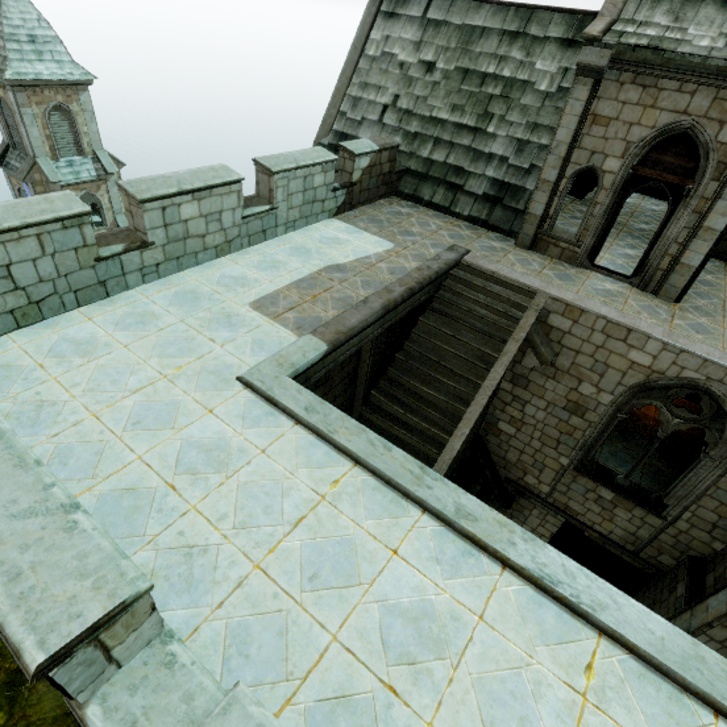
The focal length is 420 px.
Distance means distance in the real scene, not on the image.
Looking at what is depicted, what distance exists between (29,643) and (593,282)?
1220 cm

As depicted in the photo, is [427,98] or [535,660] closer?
[535,660]

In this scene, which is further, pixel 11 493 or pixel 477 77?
pixel 477 77

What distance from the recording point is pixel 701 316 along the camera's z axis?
1019 cm

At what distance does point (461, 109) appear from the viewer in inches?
525

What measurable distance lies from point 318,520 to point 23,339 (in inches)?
222

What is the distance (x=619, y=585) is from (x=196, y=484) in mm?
17363

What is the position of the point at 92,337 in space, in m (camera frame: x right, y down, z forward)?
(-4.45, -0.43, 6.96)

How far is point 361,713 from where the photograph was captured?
3708 millimetres

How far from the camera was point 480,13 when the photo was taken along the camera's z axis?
515 inches

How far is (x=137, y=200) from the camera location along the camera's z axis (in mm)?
7435

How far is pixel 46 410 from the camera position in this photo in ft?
18.8

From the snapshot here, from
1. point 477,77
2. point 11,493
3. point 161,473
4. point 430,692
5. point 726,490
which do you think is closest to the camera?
point 11,493

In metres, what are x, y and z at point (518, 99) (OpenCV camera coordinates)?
(4.71, -8.04, 12.59)

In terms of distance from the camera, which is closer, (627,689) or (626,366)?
(627,689)

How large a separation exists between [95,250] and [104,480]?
4281mm

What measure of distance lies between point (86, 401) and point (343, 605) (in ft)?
14.6

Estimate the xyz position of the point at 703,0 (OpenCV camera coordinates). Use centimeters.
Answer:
(701, -748, 845)

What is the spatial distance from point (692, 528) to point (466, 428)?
674cm

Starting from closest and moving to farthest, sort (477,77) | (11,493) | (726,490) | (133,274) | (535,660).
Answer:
(11,493), (535,660), (133,274), (726,490), (477,77)

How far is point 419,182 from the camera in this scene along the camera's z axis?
1396 centimetres

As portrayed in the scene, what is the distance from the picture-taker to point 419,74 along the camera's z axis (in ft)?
45.8

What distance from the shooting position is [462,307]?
422 inches
